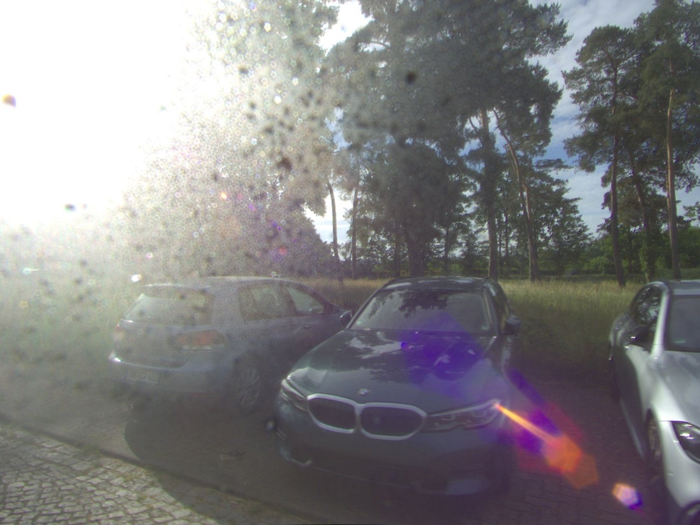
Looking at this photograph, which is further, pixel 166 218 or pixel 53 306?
pixel 166 218

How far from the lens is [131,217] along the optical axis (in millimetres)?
27386

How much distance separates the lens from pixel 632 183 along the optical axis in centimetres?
4096

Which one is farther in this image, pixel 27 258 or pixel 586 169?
pixel 27 258

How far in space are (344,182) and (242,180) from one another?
16.1 metres

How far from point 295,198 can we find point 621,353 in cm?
650

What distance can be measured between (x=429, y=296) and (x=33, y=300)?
9710 mm

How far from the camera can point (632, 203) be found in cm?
4473

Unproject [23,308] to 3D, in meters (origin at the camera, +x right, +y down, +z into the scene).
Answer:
(-6.50, 0.88, 8.32)

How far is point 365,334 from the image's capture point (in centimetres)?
429

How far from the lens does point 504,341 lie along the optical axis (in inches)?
159

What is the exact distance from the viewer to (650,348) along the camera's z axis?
3515 mm

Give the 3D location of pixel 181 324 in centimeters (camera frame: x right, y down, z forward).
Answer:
(-175, 62, 438)

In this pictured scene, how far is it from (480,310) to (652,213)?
2065 inches

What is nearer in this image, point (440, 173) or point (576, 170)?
point (440, 173)

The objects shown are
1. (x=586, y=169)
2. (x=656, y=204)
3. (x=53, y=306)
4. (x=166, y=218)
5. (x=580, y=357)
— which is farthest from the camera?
(x=656, y=204)

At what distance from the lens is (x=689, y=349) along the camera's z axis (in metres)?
3.29

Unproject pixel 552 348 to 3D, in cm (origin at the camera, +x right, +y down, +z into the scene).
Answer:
(280, 114, 603)

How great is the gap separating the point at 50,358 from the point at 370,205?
51.9 meters

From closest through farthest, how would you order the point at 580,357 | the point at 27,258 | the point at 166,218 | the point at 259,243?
the point at 580,357 → the point at 259,243 → the point at 166,218 → the point at 27,258

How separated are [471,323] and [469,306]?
200 millimetres

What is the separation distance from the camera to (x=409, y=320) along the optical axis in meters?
5.31

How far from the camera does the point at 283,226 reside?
25.7 metres
